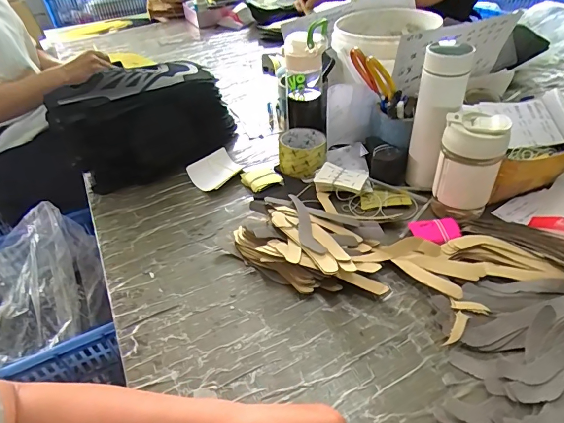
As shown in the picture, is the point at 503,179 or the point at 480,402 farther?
the point at 503,179

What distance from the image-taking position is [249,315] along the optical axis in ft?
1.59

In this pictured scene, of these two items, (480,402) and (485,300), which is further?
(485,300)

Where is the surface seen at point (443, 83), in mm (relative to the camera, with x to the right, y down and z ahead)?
(229, -182, 545)

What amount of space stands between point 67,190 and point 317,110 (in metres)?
0.71

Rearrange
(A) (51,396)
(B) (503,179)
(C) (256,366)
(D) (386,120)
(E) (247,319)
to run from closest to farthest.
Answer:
(A) (51,396) → (C) (256,366) → (E) (247,319) → (B) (503,179) → (D) (386,120)

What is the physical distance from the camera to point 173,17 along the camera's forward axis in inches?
64.93

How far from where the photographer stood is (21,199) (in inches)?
42.37

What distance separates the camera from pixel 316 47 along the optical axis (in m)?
0.63

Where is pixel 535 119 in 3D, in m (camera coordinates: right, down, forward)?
(0.420, -0.153, 0.637)

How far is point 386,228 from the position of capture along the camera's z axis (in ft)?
1.92

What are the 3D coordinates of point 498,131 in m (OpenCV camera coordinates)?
(0.279, -0.103, 0.496)

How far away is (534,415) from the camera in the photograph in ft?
1.19

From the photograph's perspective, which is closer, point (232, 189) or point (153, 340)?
point (153, 340)

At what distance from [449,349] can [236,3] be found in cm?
141.5

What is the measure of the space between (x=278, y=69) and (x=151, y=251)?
0.55 m

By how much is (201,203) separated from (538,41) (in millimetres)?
886

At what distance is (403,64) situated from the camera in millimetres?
670

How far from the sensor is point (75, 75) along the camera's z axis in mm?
991

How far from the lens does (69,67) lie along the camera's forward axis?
3.198 feet

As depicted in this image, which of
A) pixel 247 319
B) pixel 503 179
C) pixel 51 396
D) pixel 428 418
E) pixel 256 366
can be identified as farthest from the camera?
pixel 503 179

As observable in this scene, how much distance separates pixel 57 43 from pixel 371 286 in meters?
1.92

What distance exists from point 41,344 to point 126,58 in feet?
3.16
